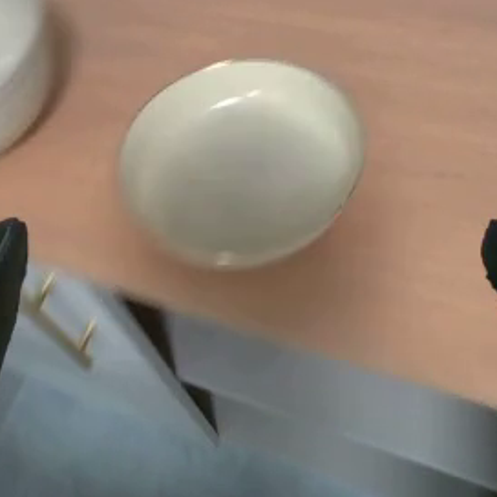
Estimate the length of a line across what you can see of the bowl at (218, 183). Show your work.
Physical span: about 13.8 cm
Edge pixels: (159, 243), (323, 79)
Span in pixels = sqrt((323 - 159)^2 + (243 - 79)^2) = 232 px
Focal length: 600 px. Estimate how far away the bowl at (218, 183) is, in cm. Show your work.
Depth = focal length * physical span / span in pixels = 600 * 13.8 / 232 = 35.7 cm
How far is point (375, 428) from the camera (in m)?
0.621
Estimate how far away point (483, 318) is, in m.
0.293
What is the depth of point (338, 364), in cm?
29.4
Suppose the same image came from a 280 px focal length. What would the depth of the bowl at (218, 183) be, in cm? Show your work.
Depth = focal length * physical span / span in pixels = 280 * 13.8 / 232 = 16.7 cm
